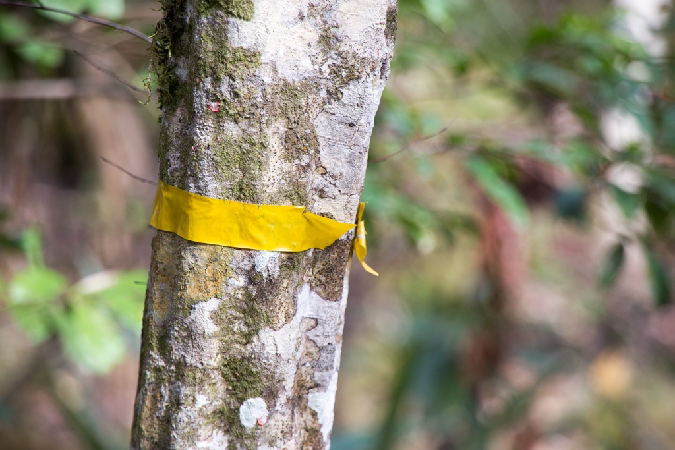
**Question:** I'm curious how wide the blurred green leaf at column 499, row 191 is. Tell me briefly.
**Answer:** About 21 mm across.

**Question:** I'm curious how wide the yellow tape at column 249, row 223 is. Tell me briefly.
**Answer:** About 23 mm across.

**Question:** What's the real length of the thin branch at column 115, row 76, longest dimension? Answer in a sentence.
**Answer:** My estimate is 58 mm.

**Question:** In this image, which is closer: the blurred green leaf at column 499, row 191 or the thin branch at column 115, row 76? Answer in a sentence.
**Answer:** That would be the thin branch.

